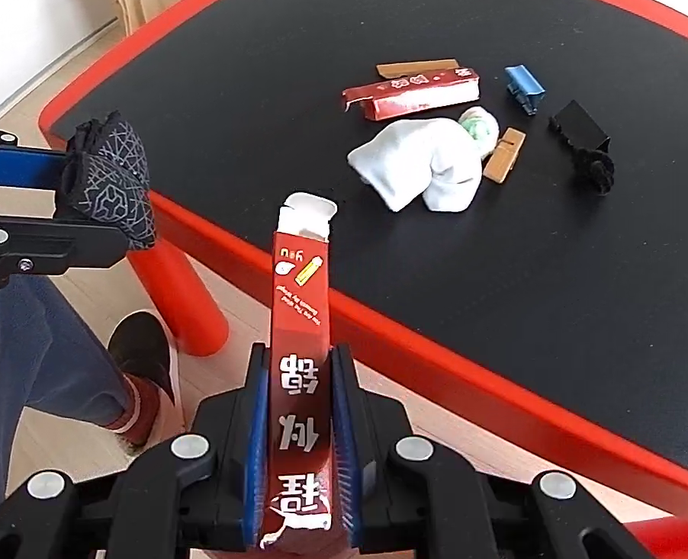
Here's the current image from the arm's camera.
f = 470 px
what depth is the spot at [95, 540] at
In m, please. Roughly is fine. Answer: 0.06
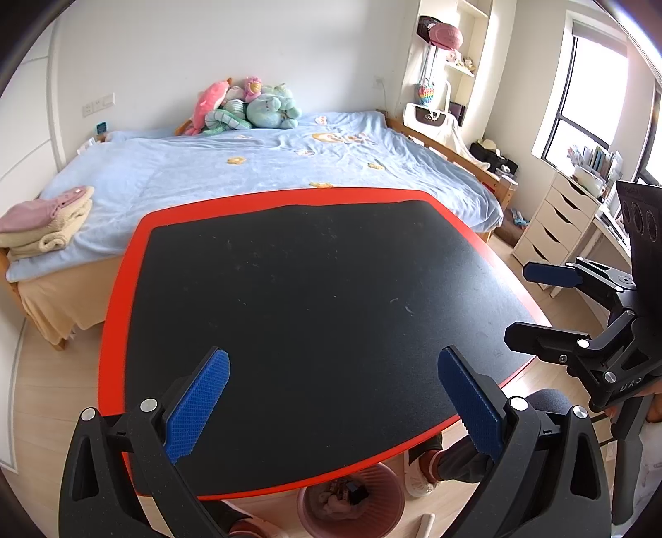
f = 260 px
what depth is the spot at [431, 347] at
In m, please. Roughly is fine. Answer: 0.31
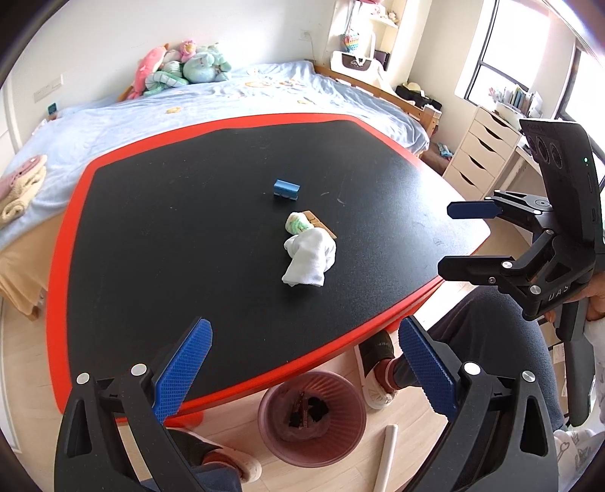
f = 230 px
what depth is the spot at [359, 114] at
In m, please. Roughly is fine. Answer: 0.76
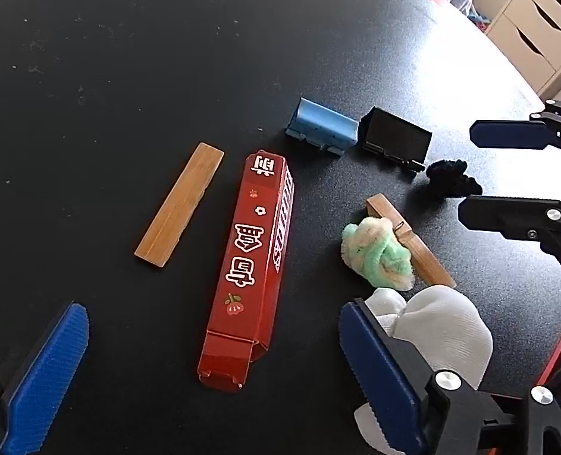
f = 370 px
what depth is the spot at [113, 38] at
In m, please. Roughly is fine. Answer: 0.18
